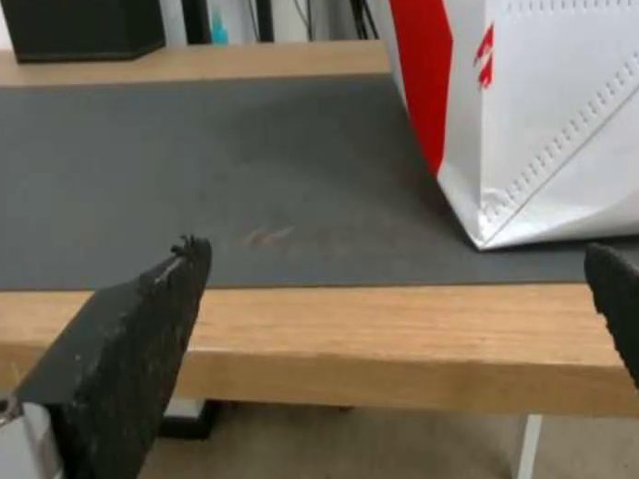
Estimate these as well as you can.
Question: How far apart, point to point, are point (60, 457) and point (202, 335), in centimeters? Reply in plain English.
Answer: Point (60, 457) and point (202, 335) sit about 16.5 centimeters from each other.

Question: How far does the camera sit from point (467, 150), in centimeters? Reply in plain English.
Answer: The picture puts point (467, 150) at a depth of 25.2 centimeters.

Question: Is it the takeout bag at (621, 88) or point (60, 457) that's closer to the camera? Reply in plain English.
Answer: Of the takeout bag at (621, 88) and point (60, 457), the camera is closer to point (60, 457).

